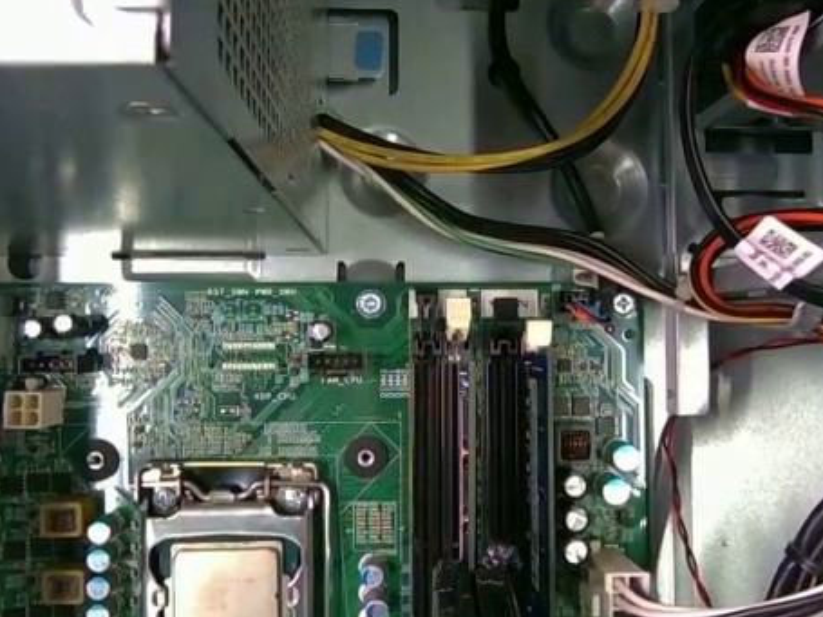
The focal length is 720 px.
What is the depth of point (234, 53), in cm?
9.1
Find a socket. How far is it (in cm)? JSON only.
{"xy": [227, 594], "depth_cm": 19.4}
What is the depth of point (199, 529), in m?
0.19
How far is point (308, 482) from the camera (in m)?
0.20
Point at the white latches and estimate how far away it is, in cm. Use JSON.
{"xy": [538, 332], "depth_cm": 18.9}
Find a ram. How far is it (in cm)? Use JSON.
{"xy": [538, 444], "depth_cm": 19.3}
